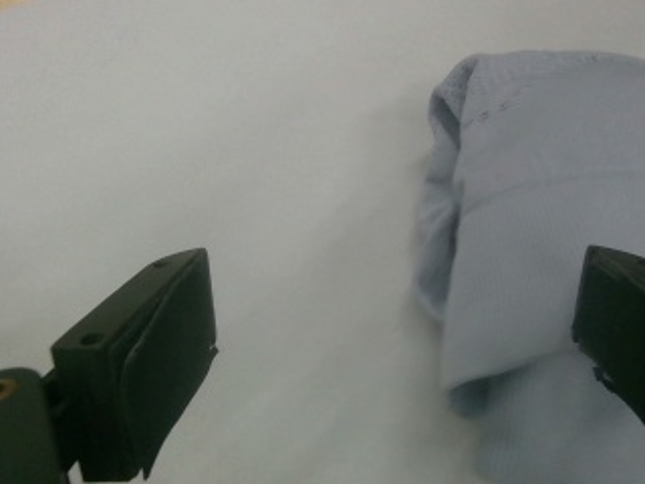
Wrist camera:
[request] Looking at this photo, what's the depth of the surface at 327,364?
[reply] 0.181 m
[request] I'm trying to figure out if the surface at 148,303 or the surface at 379,176 is closer to the camera. Which?
[reply] The surface at 148,303
[request] Which is nearer to us in this shot, the surface at 275,216 or the surface at 226,55?
[reply] The surface at 275,216
[request] Distance of the surface at 148,303 relative to the surface at 275,216?
[reply] 0.142 m
[request] Distance of the surface at 47,190 relative to the surface at 379,176?
[reply] 0.161 m
